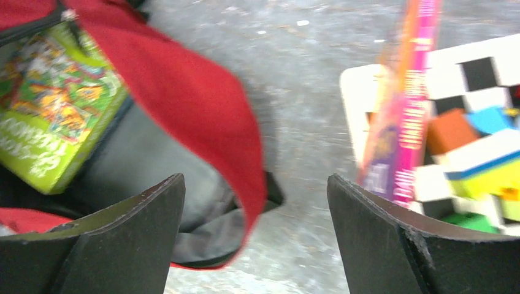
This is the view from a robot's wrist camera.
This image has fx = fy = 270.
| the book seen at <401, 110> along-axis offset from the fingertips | 6.0 centimeters |
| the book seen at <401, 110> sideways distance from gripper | right: 10.5 centimeters |
